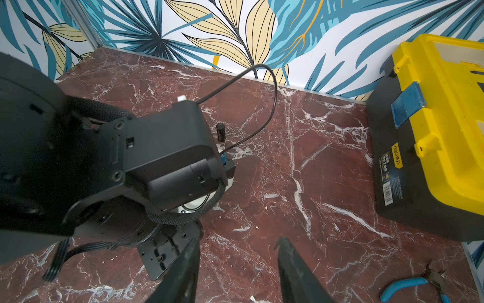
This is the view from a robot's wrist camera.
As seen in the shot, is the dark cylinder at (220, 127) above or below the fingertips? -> In the shot, the dark cylinder at (220, 127) is above the fingertips.
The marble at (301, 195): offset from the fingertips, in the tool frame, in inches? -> Measured from the fingertips in the tool frame, the marble at (301, 195) lies 5.3 inches right, 6.2 inches down and 8.8 inches forward.
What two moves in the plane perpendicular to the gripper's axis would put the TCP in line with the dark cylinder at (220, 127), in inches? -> Aligning the claw with the dark cylinder at (220, 127) in the gripper frame takes 1.7 inches left and 1.9 inches down.
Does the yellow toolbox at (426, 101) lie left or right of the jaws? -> Right, as far as I can tell.
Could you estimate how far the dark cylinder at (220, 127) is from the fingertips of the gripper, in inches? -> 12.7 inches, roughly.
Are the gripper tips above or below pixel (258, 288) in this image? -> The gripper tips appear above pixel (258, 288) in the image.
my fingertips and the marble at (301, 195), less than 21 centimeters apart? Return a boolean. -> False
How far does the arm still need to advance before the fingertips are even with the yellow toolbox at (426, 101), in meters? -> Close to 0.231 meters.
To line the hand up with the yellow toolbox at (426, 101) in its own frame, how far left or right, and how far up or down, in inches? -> The gripper should go 12.5 inches right and 1.1 inches up.
